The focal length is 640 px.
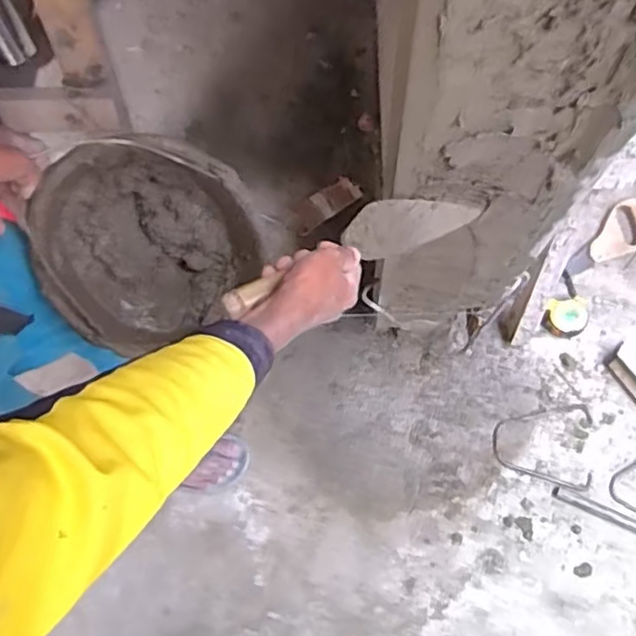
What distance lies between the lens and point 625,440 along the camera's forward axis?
120.2cm

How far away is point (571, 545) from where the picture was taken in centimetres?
116.4

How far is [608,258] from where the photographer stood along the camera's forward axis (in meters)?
1.279

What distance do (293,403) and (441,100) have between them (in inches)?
33.53

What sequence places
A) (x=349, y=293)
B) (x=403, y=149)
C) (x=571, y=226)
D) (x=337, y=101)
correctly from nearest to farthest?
(x=403, y=149), (x=349, y=293), (x=571, y=226), (x=337, y=101)

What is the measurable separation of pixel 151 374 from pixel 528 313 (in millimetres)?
891

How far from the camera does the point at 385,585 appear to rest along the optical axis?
1.162 meters

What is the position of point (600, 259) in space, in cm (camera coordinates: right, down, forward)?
(56.4, -11.8, 128.0)

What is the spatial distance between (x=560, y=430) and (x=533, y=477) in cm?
10.4

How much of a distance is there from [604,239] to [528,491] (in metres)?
0.521

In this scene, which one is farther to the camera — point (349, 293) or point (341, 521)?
point (341, 521)

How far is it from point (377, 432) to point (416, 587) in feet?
0.929

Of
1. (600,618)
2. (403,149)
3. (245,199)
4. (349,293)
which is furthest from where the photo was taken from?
(600,618)

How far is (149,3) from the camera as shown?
4.957 feet

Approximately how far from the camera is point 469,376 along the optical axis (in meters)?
1.248

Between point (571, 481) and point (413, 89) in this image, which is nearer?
point (413, 89)

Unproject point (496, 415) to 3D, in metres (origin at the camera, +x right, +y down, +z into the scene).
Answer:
(0.342, 0.187, 1.230)

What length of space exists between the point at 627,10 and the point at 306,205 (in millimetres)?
970

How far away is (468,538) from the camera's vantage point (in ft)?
3.859

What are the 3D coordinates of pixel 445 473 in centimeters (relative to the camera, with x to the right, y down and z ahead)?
(23.9, 29.3, 120.7)

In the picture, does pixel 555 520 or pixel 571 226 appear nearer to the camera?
pixel 571 226

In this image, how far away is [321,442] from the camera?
1.234 metres

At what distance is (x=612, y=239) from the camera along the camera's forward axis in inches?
50.58
